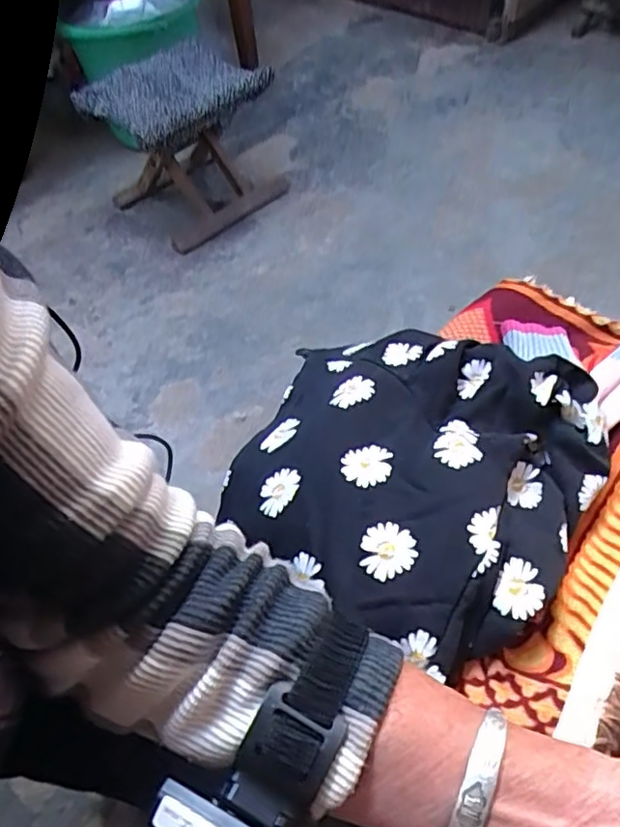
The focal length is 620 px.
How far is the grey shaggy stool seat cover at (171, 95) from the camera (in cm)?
117.5
